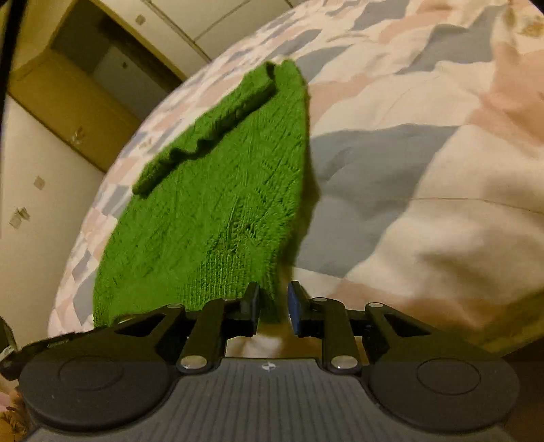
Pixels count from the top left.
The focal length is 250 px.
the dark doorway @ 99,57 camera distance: 237.3 centimetres
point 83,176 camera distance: 175.6 centimetres
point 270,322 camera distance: 16.0 centimetres
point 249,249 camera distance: 17.7 centimetres
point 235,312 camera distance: 9.5 centimetres
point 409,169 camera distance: 14.2 centimetres
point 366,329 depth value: 8.5 centimetres
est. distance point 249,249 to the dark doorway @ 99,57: 413.2 centimetres
